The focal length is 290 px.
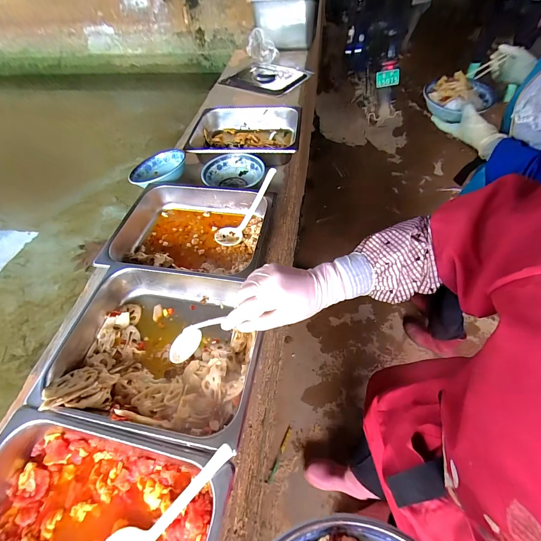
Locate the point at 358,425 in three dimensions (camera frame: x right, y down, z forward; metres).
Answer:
(0.366, 0.649, 1.200)

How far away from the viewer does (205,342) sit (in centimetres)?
51.3

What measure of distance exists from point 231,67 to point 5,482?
169.8 cm

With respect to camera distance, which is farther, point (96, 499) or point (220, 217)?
point (220, 217)

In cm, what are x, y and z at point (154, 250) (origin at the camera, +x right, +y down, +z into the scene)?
(-26.4, -4.5, 65.4)

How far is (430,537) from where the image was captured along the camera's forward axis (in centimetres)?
30.5

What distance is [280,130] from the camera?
0.99 meters

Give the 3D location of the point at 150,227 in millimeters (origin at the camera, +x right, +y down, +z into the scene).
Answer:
(-290, -105, 697)

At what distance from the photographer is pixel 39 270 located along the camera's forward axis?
1.46 meters

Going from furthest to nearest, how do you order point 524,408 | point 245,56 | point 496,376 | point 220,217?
1. point 245,56
2. point 220,217
3. point 496,376
4. point 524,408

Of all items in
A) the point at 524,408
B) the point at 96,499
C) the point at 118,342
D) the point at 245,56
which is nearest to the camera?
the point at 524,408

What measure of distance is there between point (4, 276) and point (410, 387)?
1.78m

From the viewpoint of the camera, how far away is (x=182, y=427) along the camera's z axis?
15.90 inches

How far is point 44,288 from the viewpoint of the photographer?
1.32m

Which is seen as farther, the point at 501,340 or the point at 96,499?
the point at 96,499

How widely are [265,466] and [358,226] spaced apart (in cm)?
157.1

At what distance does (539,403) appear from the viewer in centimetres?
17.1

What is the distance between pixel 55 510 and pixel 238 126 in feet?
3.45

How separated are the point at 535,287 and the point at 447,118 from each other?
2.253ft

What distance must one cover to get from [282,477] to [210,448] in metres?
0.95

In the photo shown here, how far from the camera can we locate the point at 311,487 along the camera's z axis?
1.08 m

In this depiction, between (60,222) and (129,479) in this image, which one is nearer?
(129,479)

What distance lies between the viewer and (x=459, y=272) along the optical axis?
33.8cm
